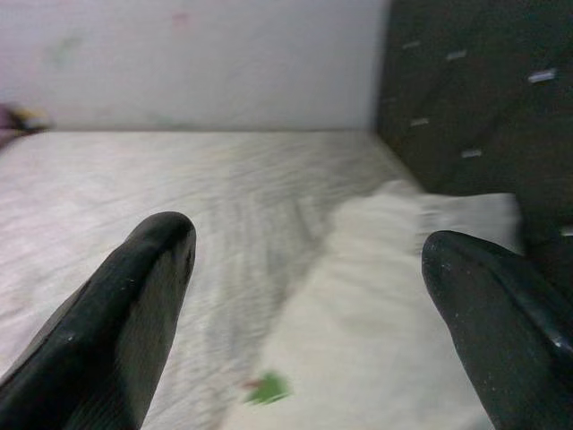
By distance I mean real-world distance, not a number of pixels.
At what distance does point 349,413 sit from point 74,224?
74.8 cm

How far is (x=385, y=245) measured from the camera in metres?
0.502

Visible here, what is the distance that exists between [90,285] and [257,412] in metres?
0.339

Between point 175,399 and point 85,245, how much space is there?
428mm

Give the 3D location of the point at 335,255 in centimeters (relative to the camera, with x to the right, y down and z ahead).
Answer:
(6.7, 6.0, 52.2)

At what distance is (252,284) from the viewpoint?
659mm

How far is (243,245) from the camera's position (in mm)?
761

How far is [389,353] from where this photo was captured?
0.354m

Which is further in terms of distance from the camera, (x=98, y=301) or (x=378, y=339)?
(x=378, y=339)

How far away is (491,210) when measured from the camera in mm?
591

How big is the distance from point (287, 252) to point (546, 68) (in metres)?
0.533

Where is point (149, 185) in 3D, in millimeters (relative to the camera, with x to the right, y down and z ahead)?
(-376, -75, 980)

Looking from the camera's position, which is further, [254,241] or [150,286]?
[254,241]

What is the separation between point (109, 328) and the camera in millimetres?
59

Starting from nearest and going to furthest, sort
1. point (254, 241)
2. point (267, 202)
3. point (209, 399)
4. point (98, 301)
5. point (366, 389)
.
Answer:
point (98, 301), point (366, 389), point (209, 399), point (254, 241), point (267, 202)

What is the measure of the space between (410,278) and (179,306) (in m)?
0.385

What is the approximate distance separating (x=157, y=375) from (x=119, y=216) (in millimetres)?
851

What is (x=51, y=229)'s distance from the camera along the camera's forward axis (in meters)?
0.801

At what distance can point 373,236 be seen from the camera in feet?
1.752

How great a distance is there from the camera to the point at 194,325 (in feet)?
1.882

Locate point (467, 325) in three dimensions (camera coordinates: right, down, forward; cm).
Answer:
(4.1, 2.6, 8.3)

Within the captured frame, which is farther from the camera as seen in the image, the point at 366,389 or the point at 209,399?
the point at 209,399

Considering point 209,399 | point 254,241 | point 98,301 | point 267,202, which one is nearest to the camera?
point 98,301
